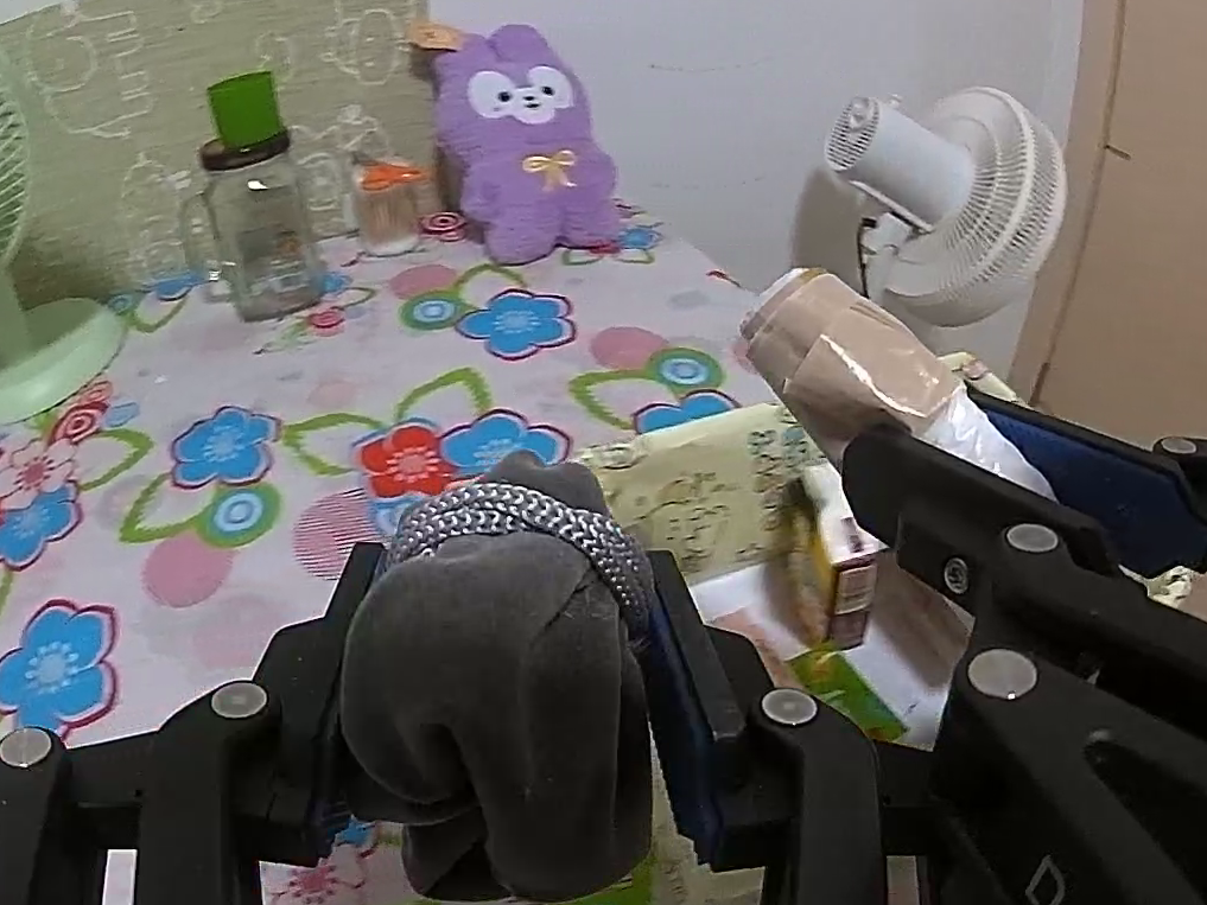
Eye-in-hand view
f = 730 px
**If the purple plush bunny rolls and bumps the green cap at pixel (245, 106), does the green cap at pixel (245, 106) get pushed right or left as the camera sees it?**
left

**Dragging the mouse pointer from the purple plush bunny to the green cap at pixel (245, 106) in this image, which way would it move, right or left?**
left

